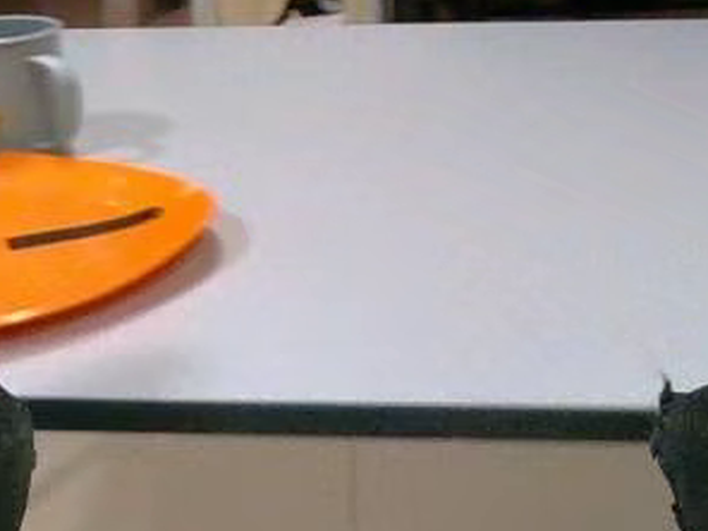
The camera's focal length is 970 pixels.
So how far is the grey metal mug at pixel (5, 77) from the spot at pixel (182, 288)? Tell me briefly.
Estimated: 209 millimetres.
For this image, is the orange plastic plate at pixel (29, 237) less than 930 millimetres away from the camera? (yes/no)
Yes
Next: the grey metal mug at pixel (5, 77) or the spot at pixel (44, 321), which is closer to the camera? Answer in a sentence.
The spot at pixel (44, 321) is in front.
